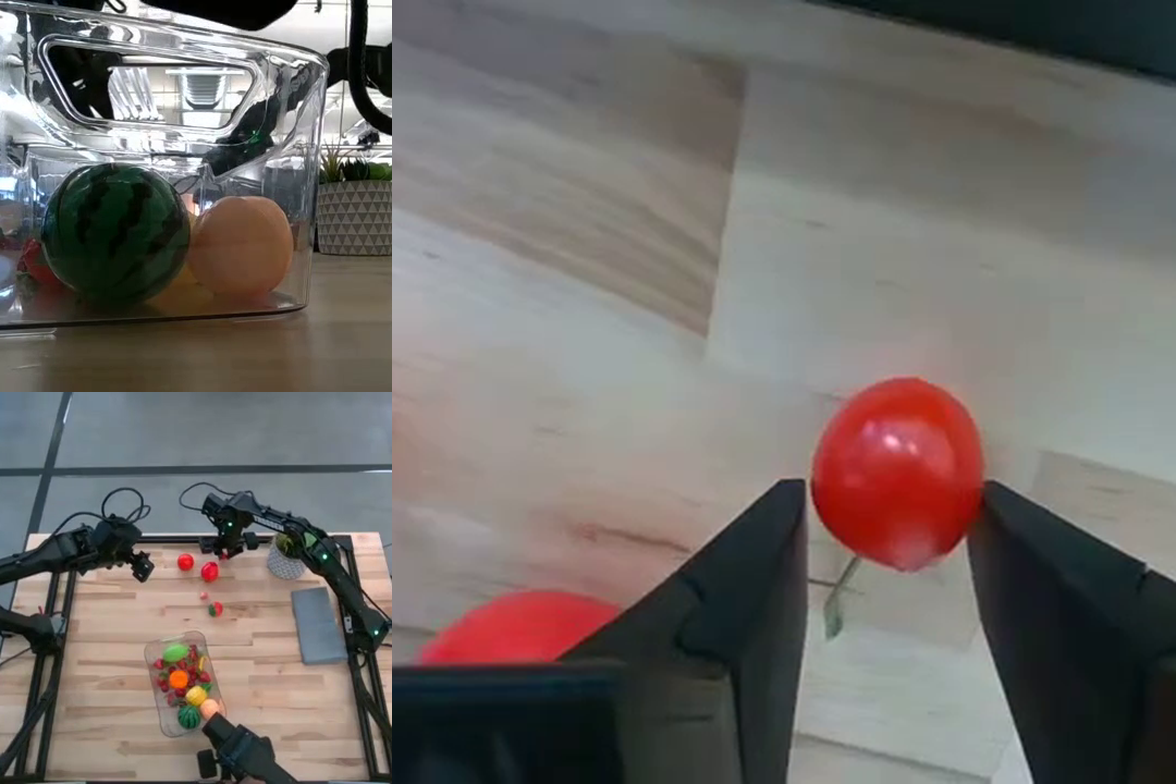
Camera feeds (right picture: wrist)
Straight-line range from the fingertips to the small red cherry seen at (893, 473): 0.5 in.
